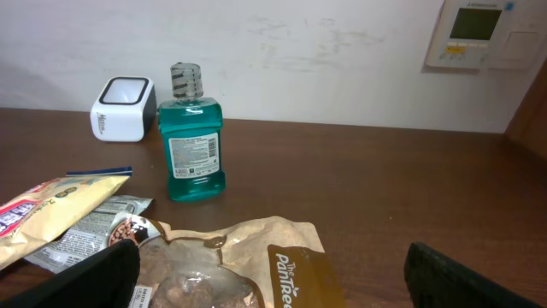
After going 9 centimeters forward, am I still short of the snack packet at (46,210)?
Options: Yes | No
Yes
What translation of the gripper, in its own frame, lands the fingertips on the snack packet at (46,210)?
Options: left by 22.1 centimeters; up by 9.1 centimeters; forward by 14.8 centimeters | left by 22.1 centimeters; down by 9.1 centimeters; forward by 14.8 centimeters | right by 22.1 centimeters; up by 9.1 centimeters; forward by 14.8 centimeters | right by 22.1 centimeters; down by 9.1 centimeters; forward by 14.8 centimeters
left by 22.1 centimeters; down by 9.1 centimeters; forward by 14.8 centimeters
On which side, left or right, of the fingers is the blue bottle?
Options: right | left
left
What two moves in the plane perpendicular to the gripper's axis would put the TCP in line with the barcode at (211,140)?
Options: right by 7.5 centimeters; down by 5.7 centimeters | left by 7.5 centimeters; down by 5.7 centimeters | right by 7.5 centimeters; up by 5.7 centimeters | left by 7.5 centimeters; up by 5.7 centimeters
left by 7.5 centimeters; down by 5.7 centimeters
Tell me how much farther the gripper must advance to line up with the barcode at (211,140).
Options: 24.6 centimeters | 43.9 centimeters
24.6 centimeters
